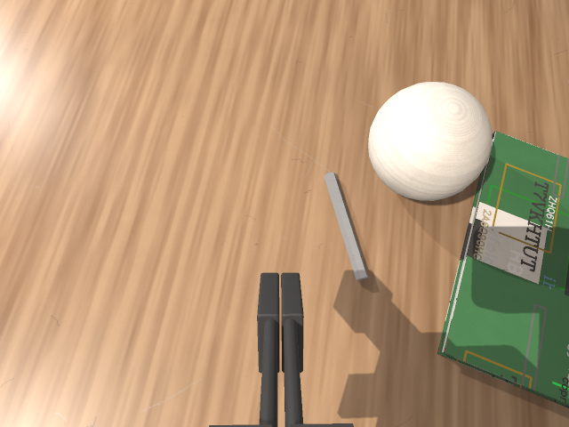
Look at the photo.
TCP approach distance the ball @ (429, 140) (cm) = 8
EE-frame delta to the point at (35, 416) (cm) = left by 13, down by 8, forward by 2
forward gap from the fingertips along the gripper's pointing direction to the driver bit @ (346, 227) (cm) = 10
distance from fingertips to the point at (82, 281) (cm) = 14
